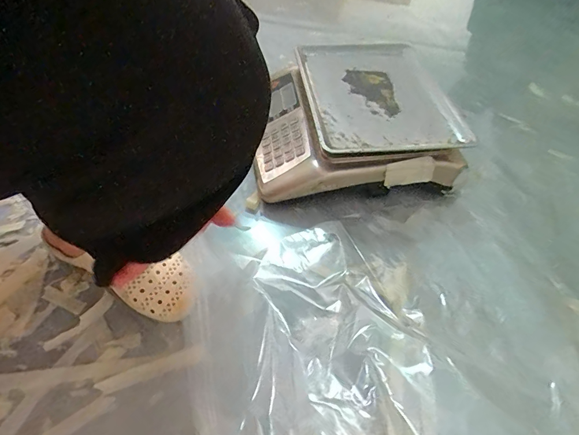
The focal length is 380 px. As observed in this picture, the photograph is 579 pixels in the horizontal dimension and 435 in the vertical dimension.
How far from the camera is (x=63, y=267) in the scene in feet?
1.735

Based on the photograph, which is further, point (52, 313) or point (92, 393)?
point (52, 313)

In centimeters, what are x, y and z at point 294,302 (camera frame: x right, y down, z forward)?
(0.6, 11.2, 49.7)

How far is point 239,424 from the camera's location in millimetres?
382

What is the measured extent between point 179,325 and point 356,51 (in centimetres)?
61.8

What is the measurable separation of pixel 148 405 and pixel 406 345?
29.3cm

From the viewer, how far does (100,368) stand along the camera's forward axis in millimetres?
444

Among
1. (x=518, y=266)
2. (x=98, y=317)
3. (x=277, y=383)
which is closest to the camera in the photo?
(x=277, y=383)

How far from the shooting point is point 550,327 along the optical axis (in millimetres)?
489

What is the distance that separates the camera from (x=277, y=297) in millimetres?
506

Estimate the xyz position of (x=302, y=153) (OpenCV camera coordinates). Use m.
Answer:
(0.021, -0.103, 0.602)

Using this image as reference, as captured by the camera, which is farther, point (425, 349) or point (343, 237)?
point (343, 237)

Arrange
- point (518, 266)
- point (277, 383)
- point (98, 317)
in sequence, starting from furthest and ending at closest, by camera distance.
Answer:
point (518, 266)
point (98, 317)
point (277, 383)

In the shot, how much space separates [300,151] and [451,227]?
27.6cm

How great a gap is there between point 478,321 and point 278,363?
0.873 feet

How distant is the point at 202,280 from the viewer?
19.76 inches

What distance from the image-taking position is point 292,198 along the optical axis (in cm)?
59.8

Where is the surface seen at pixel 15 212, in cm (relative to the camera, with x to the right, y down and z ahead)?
(-42.5, -0.9, 58.3)

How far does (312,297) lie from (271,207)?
0.173 metres

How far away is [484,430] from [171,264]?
39.4 centimetres

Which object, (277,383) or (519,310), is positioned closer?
(277,383)

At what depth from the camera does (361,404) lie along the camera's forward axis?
1.276 feet

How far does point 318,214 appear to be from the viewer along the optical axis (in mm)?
603
